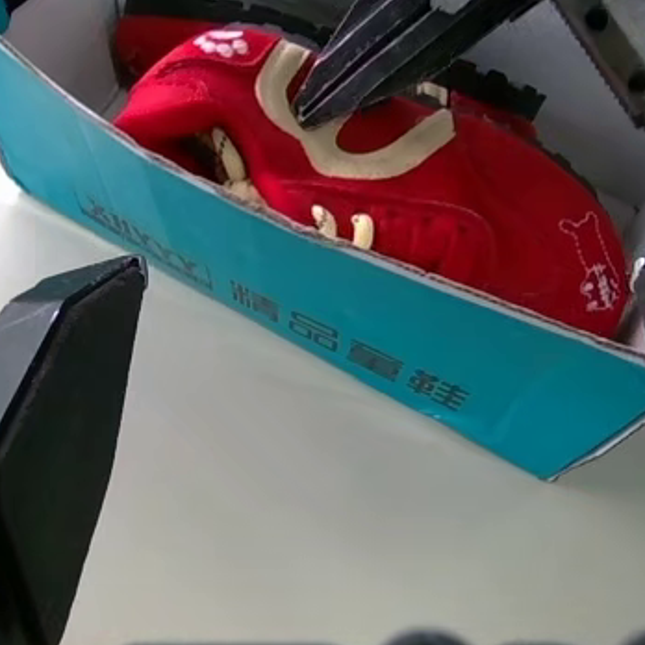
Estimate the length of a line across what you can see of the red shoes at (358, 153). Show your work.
Actual size: about 15.7 cm
Edges: (141, 73), (622, 252)
Apparent size = sqrt((622 - 141)^2 + (252 - 73)^2) = 513 px
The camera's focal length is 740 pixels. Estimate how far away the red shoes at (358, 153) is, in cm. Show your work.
Depth = focal length * actual size / apparent size = 740 * 15.7 / 513 = 22.6 cm
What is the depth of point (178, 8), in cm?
25.3
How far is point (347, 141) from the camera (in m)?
0.216
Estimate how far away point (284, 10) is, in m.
0.296
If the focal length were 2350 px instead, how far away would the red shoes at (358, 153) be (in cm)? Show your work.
Depth = focal length * actual size / apparent size = 2350 * 15.7 / 513 = 71.9 cm
